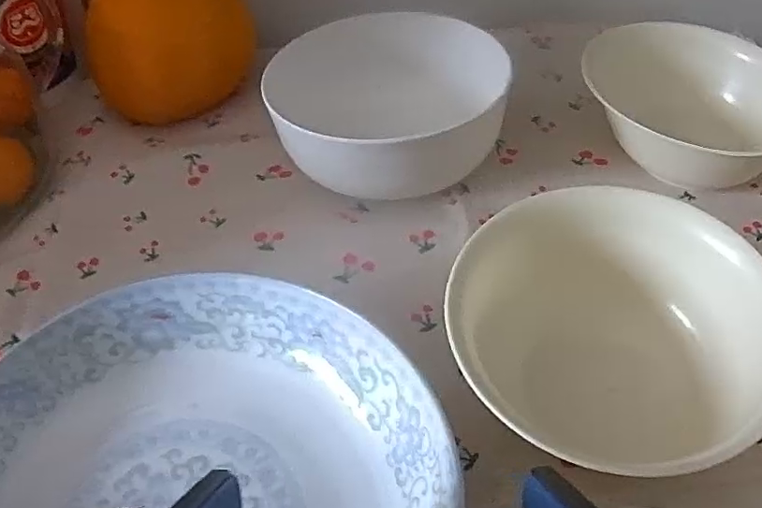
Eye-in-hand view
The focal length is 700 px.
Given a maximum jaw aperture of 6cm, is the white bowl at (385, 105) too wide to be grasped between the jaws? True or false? true
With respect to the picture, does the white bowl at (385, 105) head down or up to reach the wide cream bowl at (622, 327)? down
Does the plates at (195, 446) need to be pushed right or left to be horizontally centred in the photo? right
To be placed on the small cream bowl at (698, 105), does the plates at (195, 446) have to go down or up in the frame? up
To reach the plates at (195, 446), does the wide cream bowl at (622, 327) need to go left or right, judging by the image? left
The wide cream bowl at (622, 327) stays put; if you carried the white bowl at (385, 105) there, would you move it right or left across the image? right
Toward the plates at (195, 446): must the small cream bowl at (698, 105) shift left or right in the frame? left
